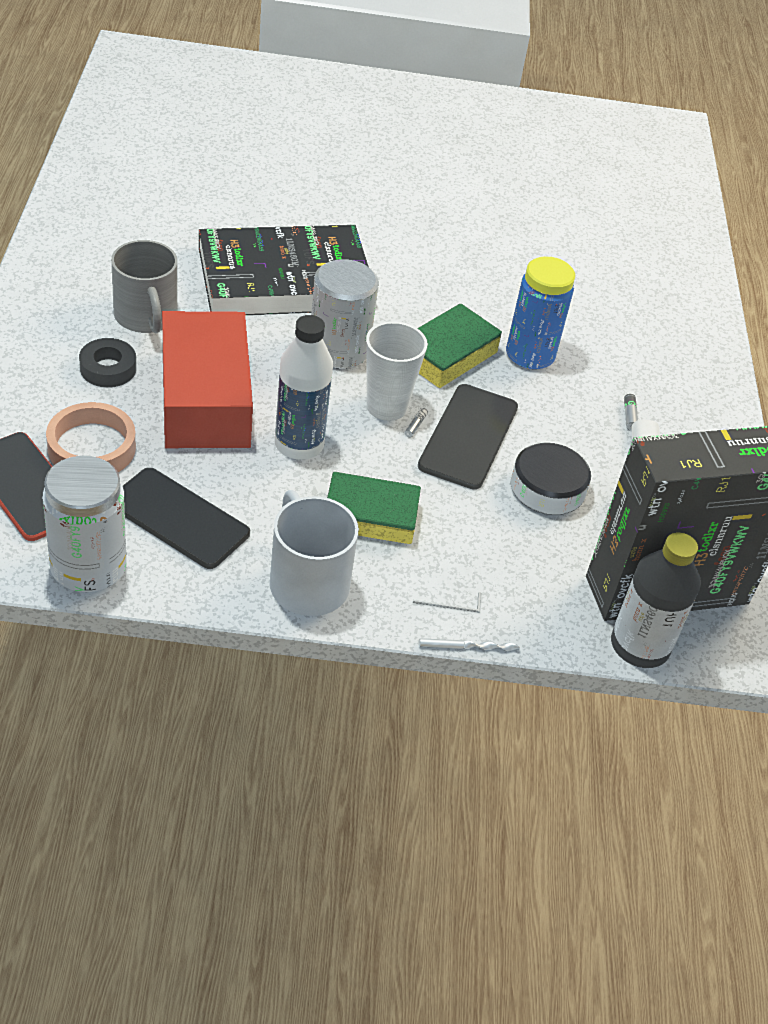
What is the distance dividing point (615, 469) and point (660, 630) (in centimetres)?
28.6

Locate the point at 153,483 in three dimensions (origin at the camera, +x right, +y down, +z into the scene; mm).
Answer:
(-245, -30, 1438)

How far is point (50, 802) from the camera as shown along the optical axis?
6.730ft

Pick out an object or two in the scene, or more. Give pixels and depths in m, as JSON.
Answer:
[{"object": "bottle", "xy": [657, 603], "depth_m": 1.284}, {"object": "can", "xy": [550, 478], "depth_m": 1.473}]

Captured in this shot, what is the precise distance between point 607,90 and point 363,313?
2.41m

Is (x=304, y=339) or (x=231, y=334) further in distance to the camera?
(x=231, y=334)

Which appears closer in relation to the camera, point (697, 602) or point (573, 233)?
point (697, 602)

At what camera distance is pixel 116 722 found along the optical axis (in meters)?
2.16

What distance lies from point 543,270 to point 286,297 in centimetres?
31.4

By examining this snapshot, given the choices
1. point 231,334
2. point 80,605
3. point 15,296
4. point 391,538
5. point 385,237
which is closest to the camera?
point 80,605

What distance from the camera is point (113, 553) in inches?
51.67

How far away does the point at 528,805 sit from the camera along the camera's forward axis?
214.2cm

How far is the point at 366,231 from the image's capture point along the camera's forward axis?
1.80 metres

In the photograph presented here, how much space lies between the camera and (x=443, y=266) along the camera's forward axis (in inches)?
69.56

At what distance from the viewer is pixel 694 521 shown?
1.30 meters

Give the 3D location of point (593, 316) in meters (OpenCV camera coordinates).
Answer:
(0.268, -0.250, 1.731)

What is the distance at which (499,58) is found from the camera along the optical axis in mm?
2281

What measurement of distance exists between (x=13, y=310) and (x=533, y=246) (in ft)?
2.24
